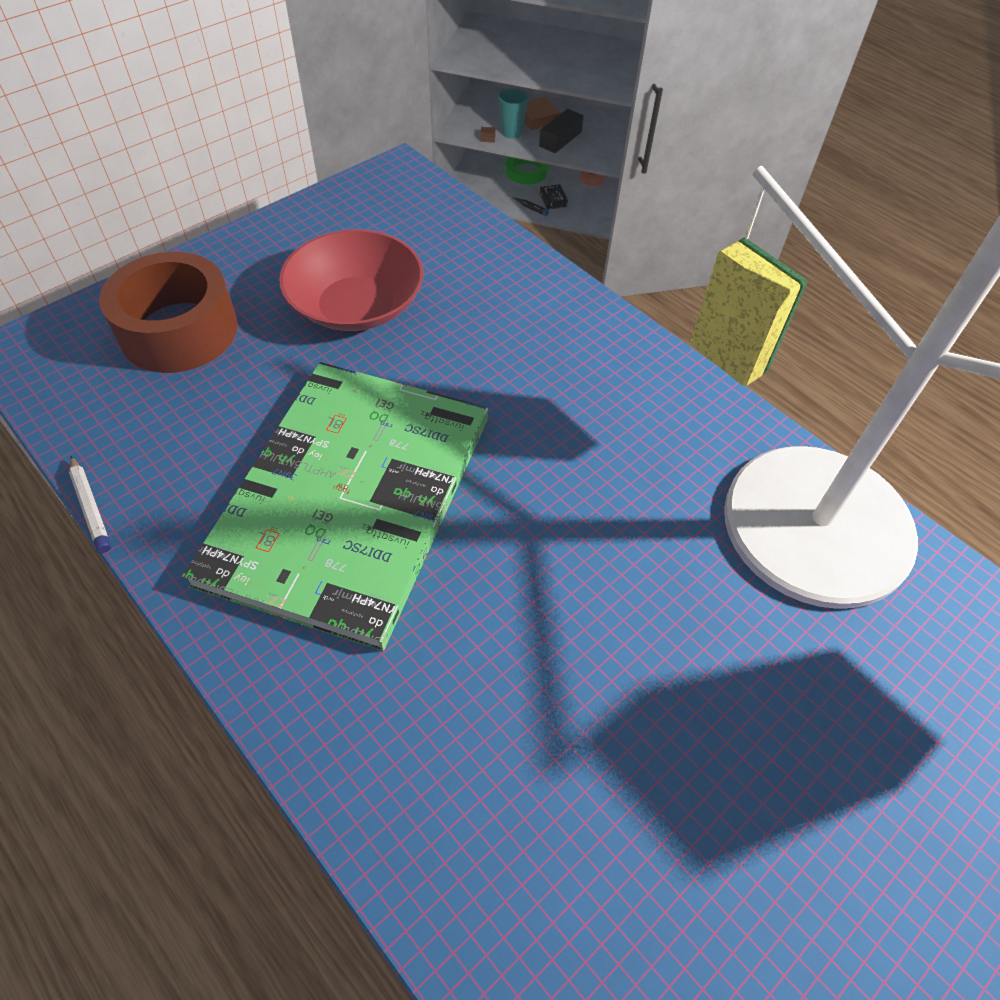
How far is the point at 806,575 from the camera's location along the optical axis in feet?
1.939

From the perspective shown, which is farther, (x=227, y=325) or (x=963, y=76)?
(x=963, y=76)

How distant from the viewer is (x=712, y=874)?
48.6 centimetres

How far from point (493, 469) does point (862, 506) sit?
0.293m

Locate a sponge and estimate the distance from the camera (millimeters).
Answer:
(746, 310), 539 millimeters

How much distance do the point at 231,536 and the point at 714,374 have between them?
1.436 feet

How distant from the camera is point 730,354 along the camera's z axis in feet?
1.879

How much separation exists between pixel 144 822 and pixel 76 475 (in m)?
0.740

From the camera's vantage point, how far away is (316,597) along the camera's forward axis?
567 millimetres

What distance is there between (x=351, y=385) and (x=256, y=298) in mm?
165

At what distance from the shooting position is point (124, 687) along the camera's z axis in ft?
4.170

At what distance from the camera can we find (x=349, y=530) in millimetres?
599

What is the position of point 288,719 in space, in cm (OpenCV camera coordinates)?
(-14.1, 14.6, 53.3)

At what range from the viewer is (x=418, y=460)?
0.638 m

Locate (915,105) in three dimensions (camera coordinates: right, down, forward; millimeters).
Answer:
(1212, -1151, 2333)

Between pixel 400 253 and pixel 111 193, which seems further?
pixel 111 193

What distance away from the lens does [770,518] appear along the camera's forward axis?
0.619 m

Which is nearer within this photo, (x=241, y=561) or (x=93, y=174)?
(x=241, y=561)
